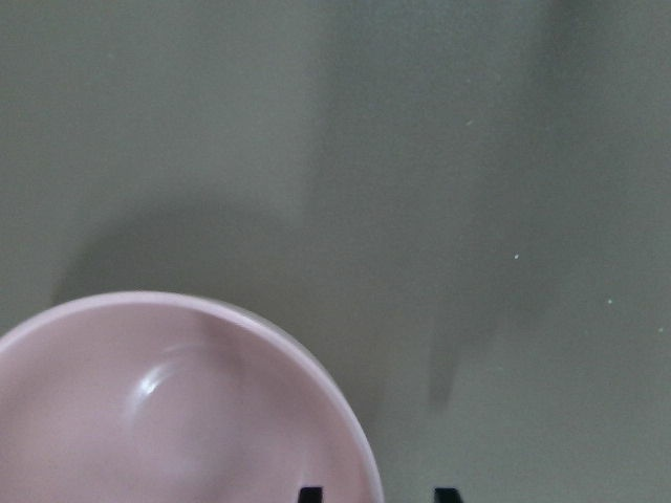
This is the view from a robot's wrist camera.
What depth does the camera see the spot at <621, 471> at?
[A] 0.187 m
[B] 0.127 m
Answer: [A] 0.187 m
The spot at <3, 159> further away than the spot at <63, 354>?
[A] Yes
[B] No
Answer: [A] Yes
What distance is there between the spot at <621, 471> and the spot at <563, 444>?
[A] 0.012 m
[B] 0.025 m
Answer: [B] 0.025 m
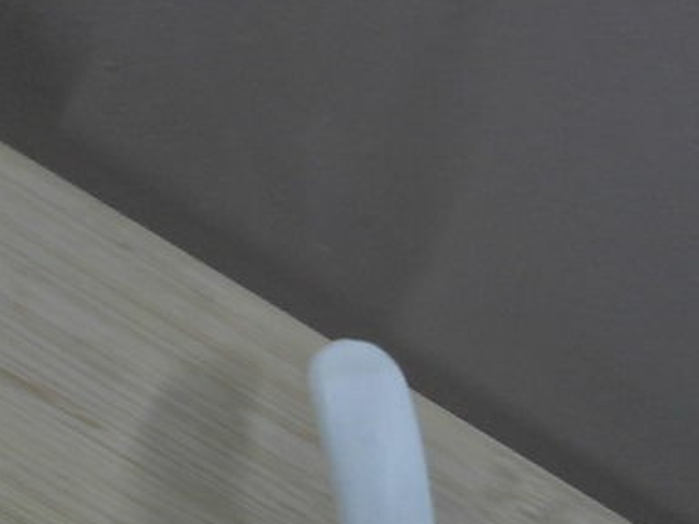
What depth does the camera see the spot at <261, 72> at?
[A] 0.311 m
[B] 0.190 m
Answer: [B] 0.190 m
What distance is there between the spot at <188, 39> and the spot at <428, 325>?
[A] 0.175 m
[B] 0.366 m
[C] 0.765 m
[D] 0.083 m
Answer: [D] 0.083 m
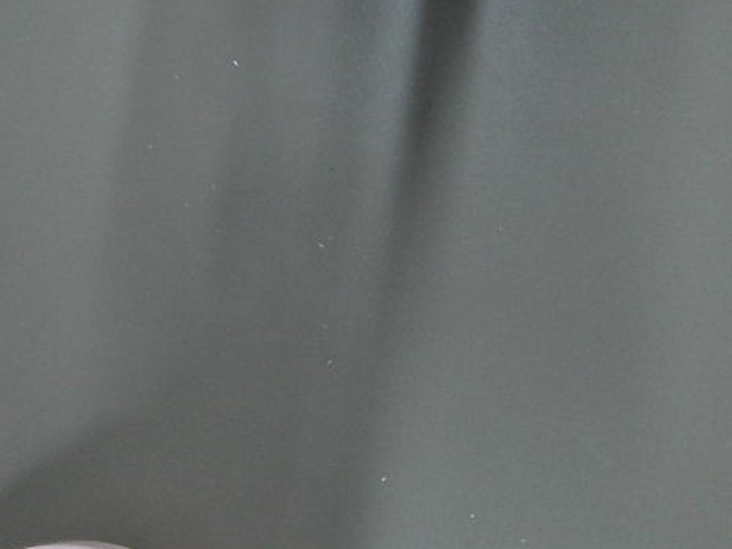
What depth does the camera see the spot at <239, 192> at?
[A] 0.714 m
[B] 0.477 m
[C] 0.213 m
[D] 0.319 m
Answer: [D] 0.319 m
What distance is there between the spot at <620, 239> and the spot at <239, 192>?
[A] 0.109 m
[B] 0.165 m
Answer: [B] 0.165 m
